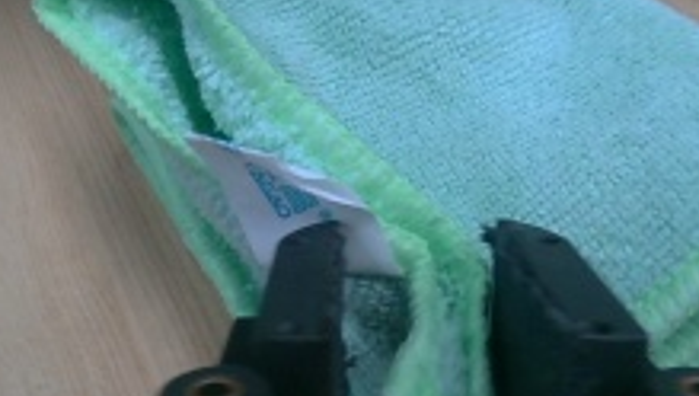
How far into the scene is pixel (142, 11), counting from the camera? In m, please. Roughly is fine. 0.13 m
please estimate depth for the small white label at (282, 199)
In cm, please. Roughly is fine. 10 cm
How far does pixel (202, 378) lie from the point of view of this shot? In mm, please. 69 mm
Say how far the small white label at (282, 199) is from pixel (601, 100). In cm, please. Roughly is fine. 6 cm
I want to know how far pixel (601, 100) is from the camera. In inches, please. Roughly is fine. 5 in
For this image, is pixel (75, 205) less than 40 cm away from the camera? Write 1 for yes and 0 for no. 1
